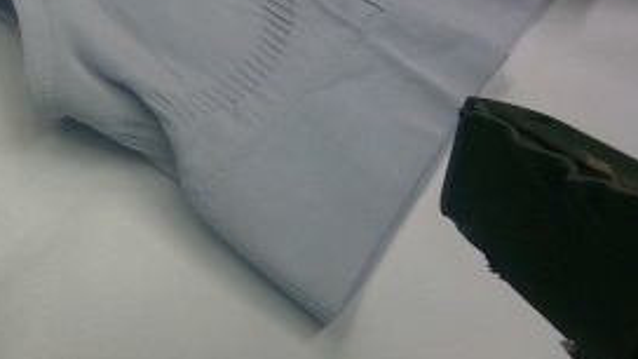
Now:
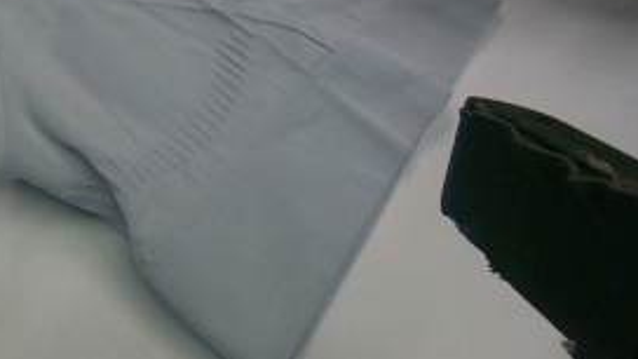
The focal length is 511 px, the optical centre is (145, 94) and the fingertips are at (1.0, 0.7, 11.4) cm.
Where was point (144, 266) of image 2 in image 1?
[194, 196]
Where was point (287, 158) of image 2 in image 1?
[338, 105]
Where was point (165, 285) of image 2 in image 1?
[216, 213]
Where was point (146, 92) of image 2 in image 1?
[193, 40]
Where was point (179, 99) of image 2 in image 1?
[226, 48]
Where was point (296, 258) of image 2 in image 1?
[351, 198]
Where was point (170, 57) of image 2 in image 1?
[216, 11]
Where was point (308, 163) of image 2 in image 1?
[360, 111]
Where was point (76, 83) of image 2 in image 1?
[123, 30]
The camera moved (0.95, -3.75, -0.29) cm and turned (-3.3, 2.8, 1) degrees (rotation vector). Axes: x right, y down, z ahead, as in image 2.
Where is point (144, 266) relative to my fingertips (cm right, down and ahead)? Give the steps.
Match in image 1: (194, 196)
Lens distortion: small
Corrected for the turn = (194, 196) rotated by (3.3, -2.8, -1) degrees = (170, 165)
Shift in y = 165 − 266 = -101 px
Pixels from centre = 165 − 94 = 71 px
Depth = (focal length × move down − pixels from centre × move ahead) ÷ shift = (511 × (-3.75) − 71 × (-0.29)) ÷ (-101) = (-1916.25 − (-20.59)) ÷ (-101) = -1895.66 ÷ (-101) = 18.8 cm
Right of the camera = (x − centre x) × depth ÷ focal length = (144 − 145) × 18.8 ÷ 511 = 0.0 cm
Down from the camera = (y − centre y) × depth ÷ focal length = (266 − 94) × 18.8 ÷ 511 = 6.3 cm
Offset = (right, down, depth) − fingertips = (0.0, 6.3, 18.8) − (1.0, 0.7, 11.4) = (-1.0, 5.6, 7.4) cm
Is that point where the fingertips would close? no
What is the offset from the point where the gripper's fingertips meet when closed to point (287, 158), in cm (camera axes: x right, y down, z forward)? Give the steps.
Match in image 1: (338, 105)
Lens distortion: small
Corrected for the turn = (338, 105) rotated by (3.3, -2.8, -1) degrees = (310, 73)
Shift in y = 73 − 158 = -85 px
Pixels from centre = 73 − 94 = -21 px
Depth = (focal length × move down − pixels from centre × move ahead) ÷ shift = (511 × (-3.75) − (-21) × (-0.29)) ÷ (-85) = (-1916.25 − 6.09) ÷ (-85) = -1922.34 ÷ (-85) = 22.6 cm
Right of the camera = (x − centre x) × depth ÷ focal length = (287 − 145) × 22.6 ÷ 511 = 6.3 cm
Down from the camera = (y − centre y) × depth ÷ focal length = (158 − 94) × 22.6 ÷ 511 = 2.8 cm
Offset = (right, down, depth) − fingertips = (6.3, 2.8, 22.6) − (1.0, 0.7, 11.4) = (5.3, 2.1, 11.2) cm
Is that point where the fingertips would close? no
